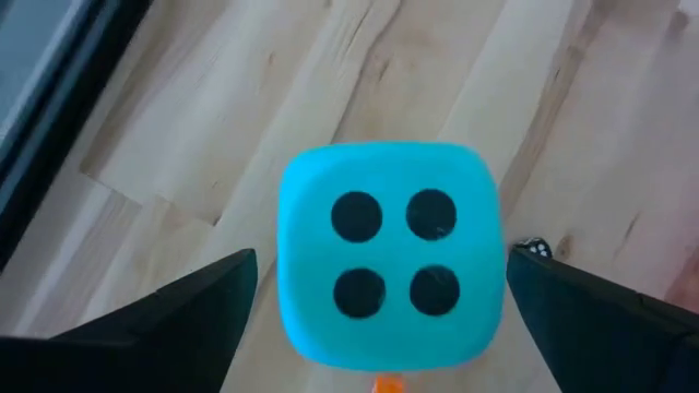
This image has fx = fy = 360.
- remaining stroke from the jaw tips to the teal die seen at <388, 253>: 0.01 m
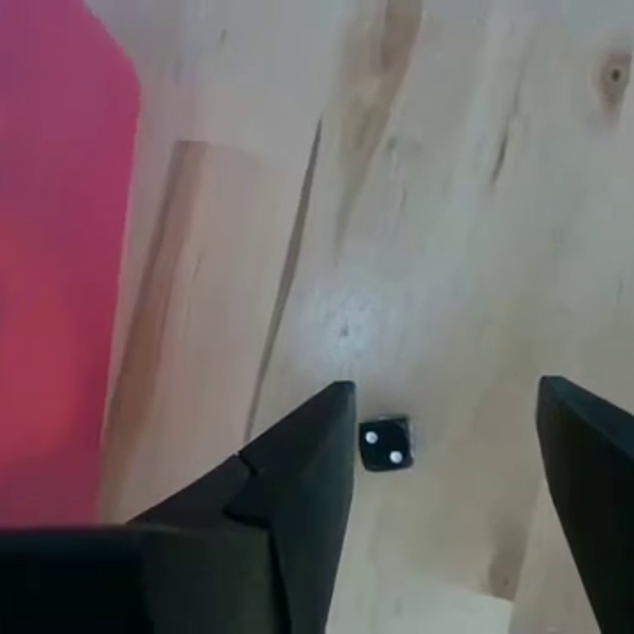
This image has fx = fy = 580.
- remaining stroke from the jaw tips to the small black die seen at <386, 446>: 0.04 m
